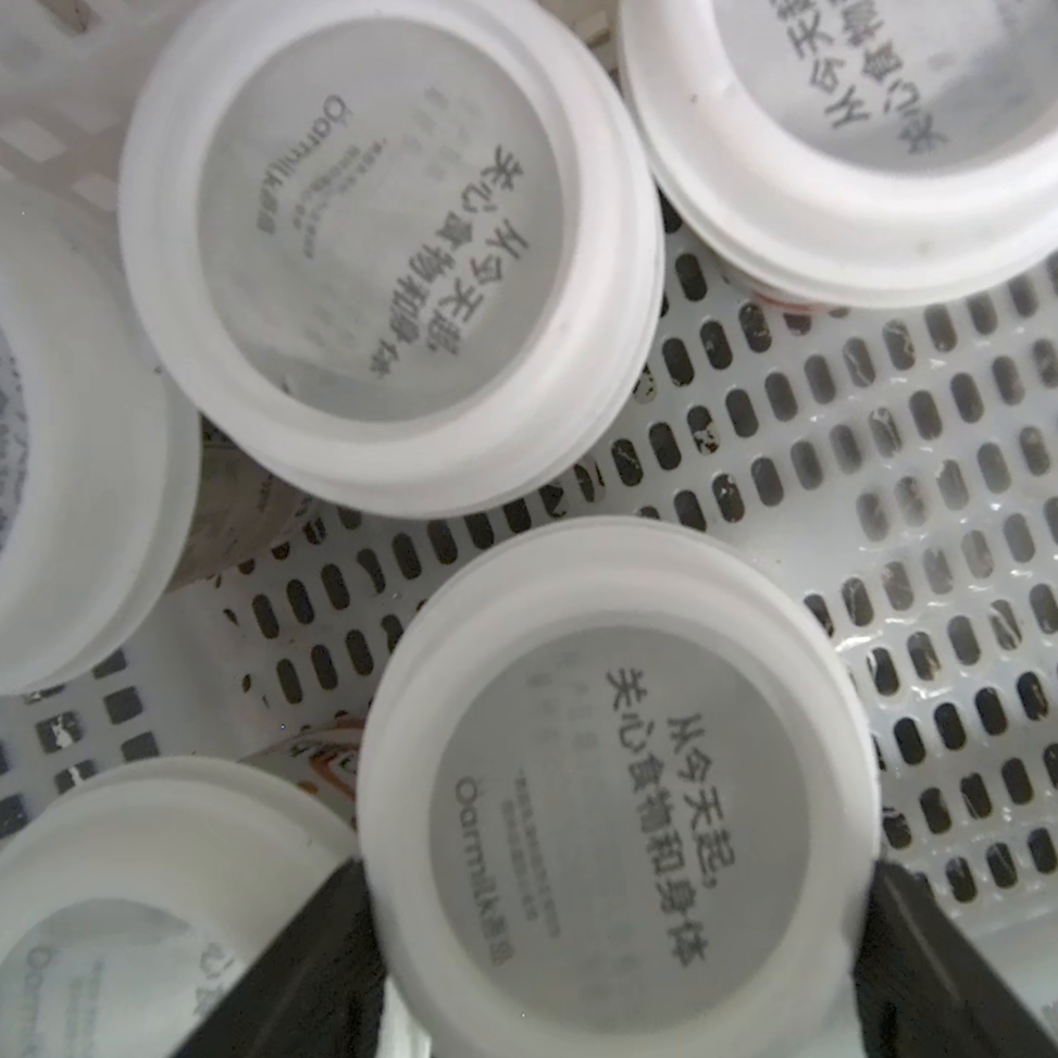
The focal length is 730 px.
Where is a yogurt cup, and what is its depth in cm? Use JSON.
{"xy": [389, 216], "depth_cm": 9.8}
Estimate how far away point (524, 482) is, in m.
0.100
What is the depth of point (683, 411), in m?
0.169
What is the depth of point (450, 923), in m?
0.090
